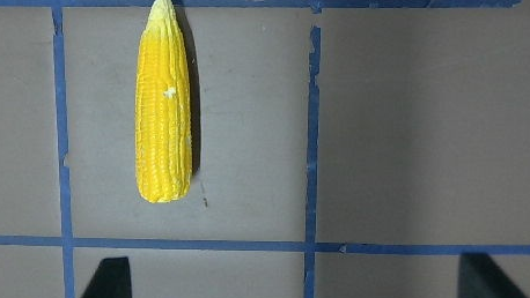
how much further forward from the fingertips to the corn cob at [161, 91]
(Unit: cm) 31.4 cm
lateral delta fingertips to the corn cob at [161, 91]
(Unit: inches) Left by 3.5 in
